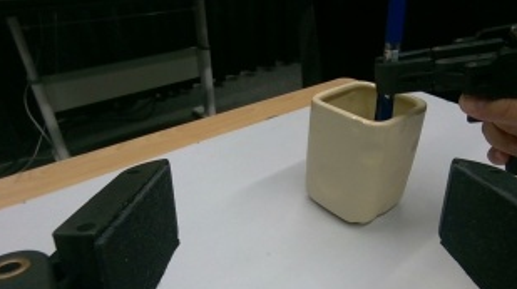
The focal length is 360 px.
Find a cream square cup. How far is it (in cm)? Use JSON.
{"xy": [360, 154], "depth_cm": 29.7}
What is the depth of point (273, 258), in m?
0.313
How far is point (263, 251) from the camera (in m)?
0.320
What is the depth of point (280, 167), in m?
0.433
